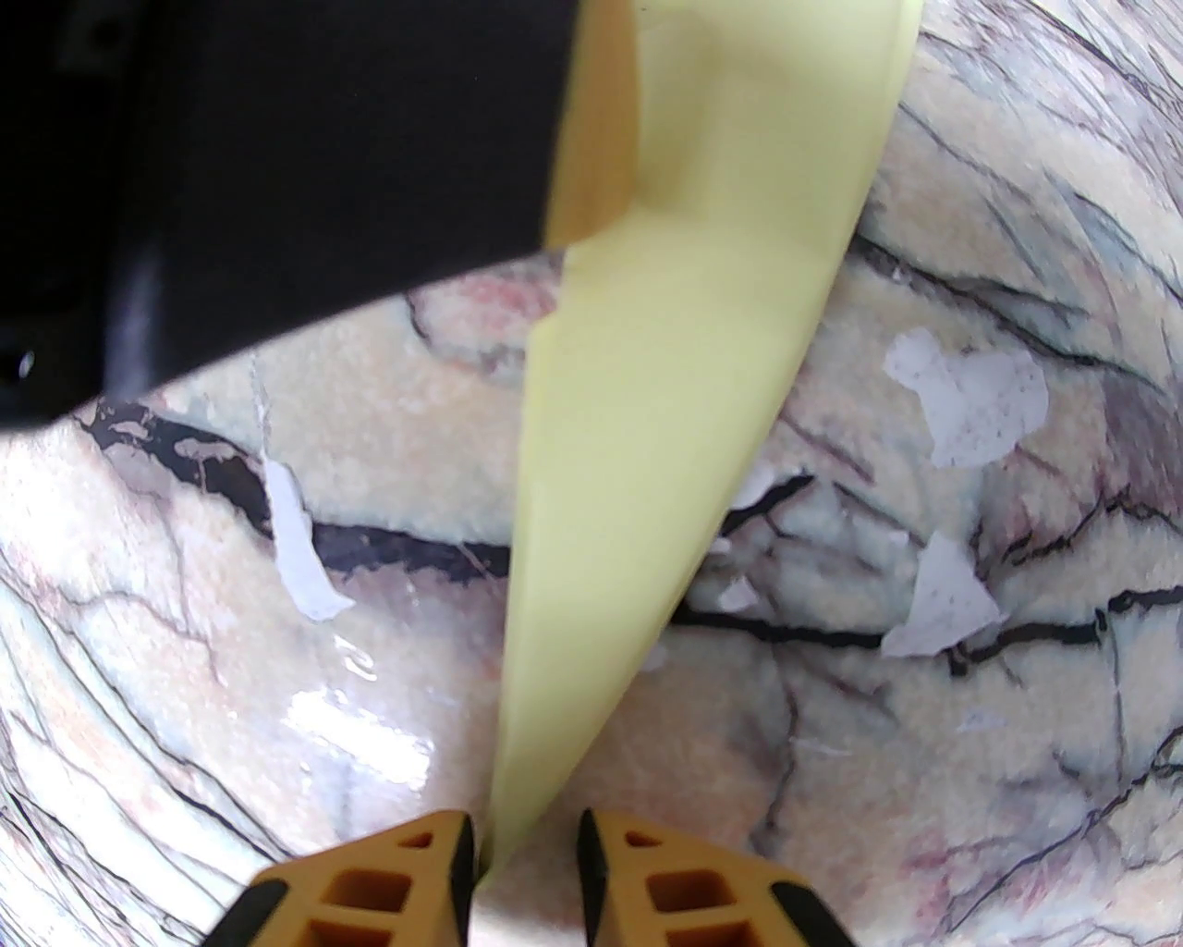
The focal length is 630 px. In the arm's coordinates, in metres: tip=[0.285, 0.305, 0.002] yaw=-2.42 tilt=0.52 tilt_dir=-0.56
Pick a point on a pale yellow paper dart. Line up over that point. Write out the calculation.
Pale yellow paper dart: at (667, 356)
Where the gripper would land: (552, 781)
Gap right in the picture ≈ 0.018 m
Gap up in the picture ≈ 0.067 m
Picture right, in the arm's axes = (cos(yaw), sin(yaw)) = (cos(-2.42), sin(-2.42)) = (-0.751, -0.661)
Picture up, in the arm's axes = (-sin(yaw), cos(yaw)) = (0.661, -0.751)
Move = gap right × picture right + gap up × picture up = 0.018 × (-0.751, -0.661) + 0.067 × (0.661, -0.751) = (0.031, -0.062) m
Target = tip + move = (0.285, 0.305) + (0.031, -0.062) = (0.316, 0.243) m
Length of the move = √(0.031² + (-0.062)²) = 0.069 m
Lined up already (within 0.02 m)? 0.069 ≥ 0.02, so no
